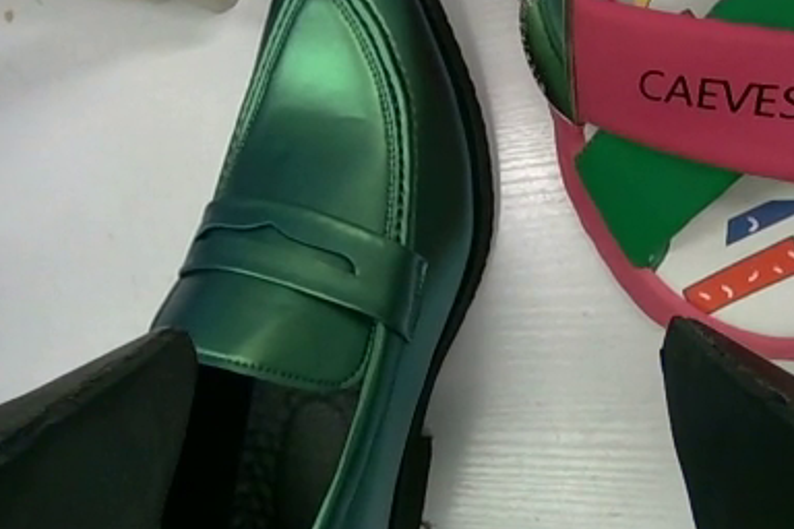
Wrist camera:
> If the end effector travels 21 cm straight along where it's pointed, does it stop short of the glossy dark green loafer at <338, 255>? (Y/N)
N.
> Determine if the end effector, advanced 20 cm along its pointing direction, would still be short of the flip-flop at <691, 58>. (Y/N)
N.
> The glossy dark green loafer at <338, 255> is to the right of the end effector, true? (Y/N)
N.
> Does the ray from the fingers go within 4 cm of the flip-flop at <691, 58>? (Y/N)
N.
